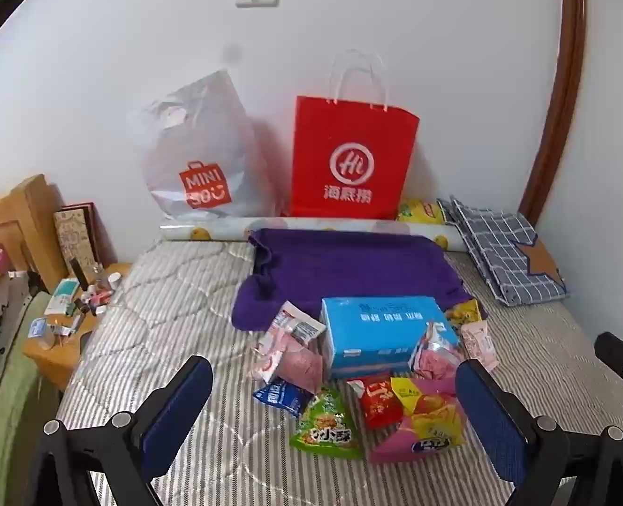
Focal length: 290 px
Of the point at 410,189 and the point at 460,332, the one with the larger depth is the point at 410,189.
Going straight from the point at 300,127 to the point at 395,70 covers 26.5 cm.
From the lens, the point at 395,70 is about 52.5 cm away.
Comparing the point at 343,475 and the point at 300,127, the smaller distance from the camera belongs to the point at 343,475.
From the lens, the point at 340,498 is about 19.1 cm away.
The real-world distance between the point at 343,475 and the point at 514,327 is approximately 38.5 cm.
The range from the camera to the point at 514,327 is 39.8 cm.
From the point at 460,332 to the point at 410,189 it is 44.1 cm.
